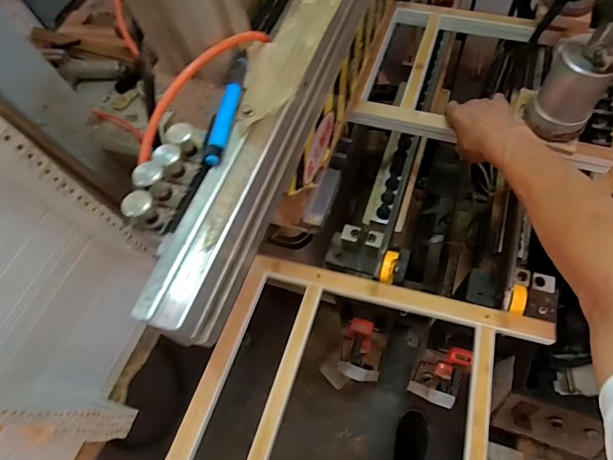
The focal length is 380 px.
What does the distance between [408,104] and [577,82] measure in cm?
23.3

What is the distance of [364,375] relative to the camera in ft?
3.30

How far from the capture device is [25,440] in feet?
2.17

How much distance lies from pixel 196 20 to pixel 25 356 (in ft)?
1.88

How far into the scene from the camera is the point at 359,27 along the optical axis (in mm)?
496

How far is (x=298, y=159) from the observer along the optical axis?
0.40m

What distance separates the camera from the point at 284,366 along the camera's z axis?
18.31 inches

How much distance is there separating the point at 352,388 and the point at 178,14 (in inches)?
51.86

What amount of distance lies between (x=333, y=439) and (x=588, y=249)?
125.9cm

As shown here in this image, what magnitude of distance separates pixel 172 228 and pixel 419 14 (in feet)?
2.12

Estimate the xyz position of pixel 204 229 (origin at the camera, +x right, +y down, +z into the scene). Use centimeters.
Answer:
(-7.3, -0.1, 28.8)

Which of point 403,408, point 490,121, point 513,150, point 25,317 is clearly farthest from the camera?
point 403,408

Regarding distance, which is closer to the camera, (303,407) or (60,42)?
(60,42)

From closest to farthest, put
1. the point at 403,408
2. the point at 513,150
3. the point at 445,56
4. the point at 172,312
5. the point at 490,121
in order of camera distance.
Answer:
the point at 172,312 → the point at 513,150 → the point at 490,121 → the point at 445,56 → the point at 403,408

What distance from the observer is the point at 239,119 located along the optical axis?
12.66 inches

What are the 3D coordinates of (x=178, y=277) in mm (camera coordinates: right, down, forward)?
(-87, 33, 272)

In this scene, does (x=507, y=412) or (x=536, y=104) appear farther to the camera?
(x=507, y=412)

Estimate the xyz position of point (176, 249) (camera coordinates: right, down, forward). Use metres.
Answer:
(-0.090, 0.014, 0.280)

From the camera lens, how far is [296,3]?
0.38m

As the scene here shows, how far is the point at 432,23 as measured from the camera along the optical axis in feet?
2.20

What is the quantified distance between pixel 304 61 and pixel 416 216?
0.80 m

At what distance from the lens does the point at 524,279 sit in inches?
20.36

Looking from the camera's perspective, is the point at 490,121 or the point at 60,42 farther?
the point at 60,42
